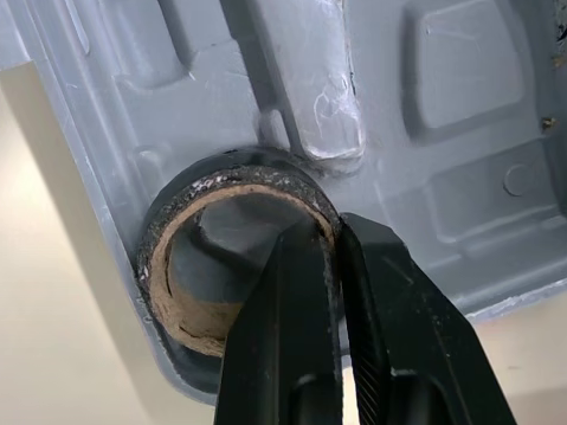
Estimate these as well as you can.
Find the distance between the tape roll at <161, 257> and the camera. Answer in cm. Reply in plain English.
The tape roll at <161, 257> lies at roughly 9.3 cm from the camera.
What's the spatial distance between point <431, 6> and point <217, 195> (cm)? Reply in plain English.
The vector from point <431, 6> to point <217, 195> has a length of 6.3 cm.
